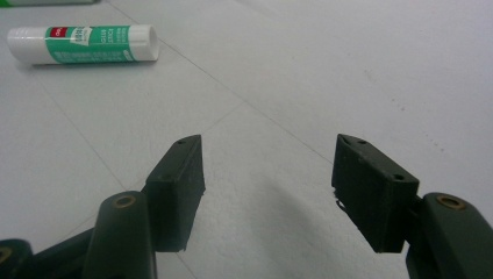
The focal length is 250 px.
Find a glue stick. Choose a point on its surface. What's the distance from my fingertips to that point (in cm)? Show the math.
Where the fingertips would meet: pixel (265, 158), depth: about 11.2 cm
Glue stick: pixel (90, 43), depth: about 17.4 cm
Ahead = object depth - fingertip depth = 17.4 - 11.2 = 6.2 cm
Right of the fingertips: about -11.7 cm
Down from the fingertips: about -7.5 cm
Distance = sqrt(ahead^2 + right^2 + down^2) = sqrt(6.2^2 + (-11.7)^2 + (-7.5)^2) = 15.2 cm
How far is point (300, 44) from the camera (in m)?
0.21
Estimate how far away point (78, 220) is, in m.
0.13
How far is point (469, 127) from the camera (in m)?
0.16
